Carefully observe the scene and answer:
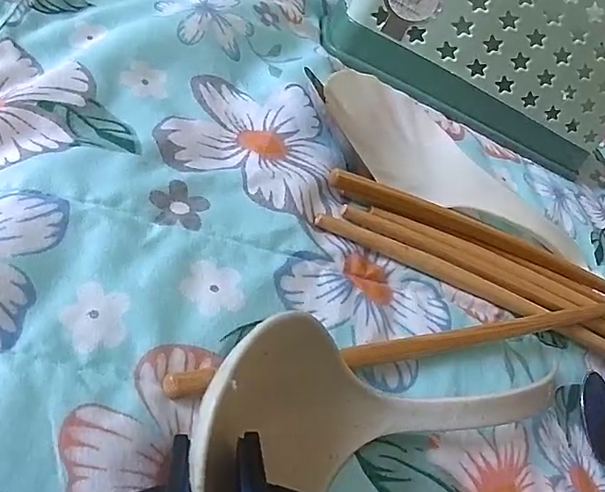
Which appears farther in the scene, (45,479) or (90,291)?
(90,291)

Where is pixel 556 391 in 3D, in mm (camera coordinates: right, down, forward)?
(106, 55, 198)

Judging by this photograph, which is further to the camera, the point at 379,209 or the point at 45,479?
the point at 379,209

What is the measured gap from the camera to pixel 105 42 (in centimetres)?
18.7

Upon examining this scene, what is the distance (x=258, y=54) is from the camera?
0.752 ft

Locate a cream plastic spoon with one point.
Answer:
(300, 394)

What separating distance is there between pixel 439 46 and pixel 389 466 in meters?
0.207

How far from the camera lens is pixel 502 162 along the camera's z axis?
274mm

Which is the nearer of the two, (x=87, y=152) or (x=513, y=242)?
(x=87, y=152)

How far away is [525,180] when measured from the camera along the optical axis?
0.899 feet

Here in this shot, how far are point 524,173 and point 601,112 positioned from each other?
7.0cm

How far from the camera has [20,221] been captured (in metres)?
0.132

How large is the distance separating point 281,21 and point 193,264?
157 millimetres

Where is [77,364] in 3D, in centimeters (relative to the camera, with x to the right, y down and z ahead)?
(-5.3, 2.7, 11.7)

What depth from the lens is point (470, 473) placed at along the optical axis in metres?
0.153

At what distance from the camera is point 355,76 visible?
238 millimetres

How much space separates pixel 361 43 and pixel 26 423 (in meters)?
0.237

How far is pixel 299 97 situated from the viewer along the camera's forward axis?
216 mm
